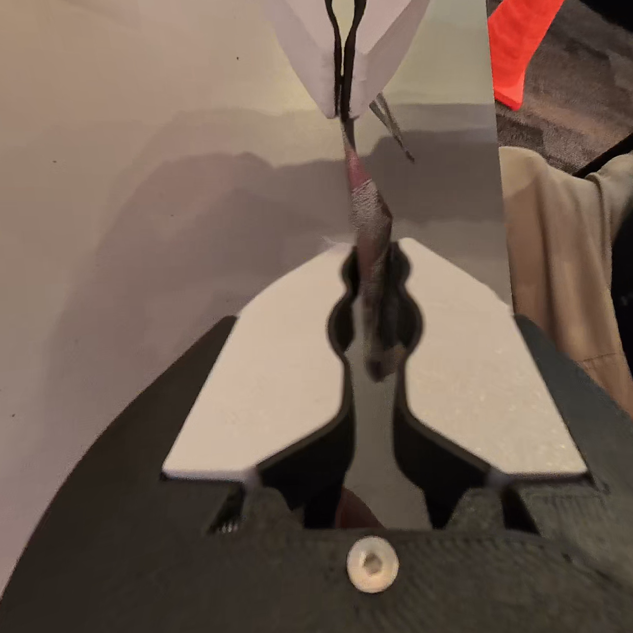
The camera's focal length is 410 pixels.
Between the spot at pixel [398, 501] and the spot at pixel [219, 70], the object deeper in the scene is the spot at pixel [219, 70].
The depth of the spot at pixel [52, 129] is 220 mm.
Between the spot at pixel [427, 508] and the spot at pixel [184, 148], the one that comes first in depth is the spot at pixel [427, 508].
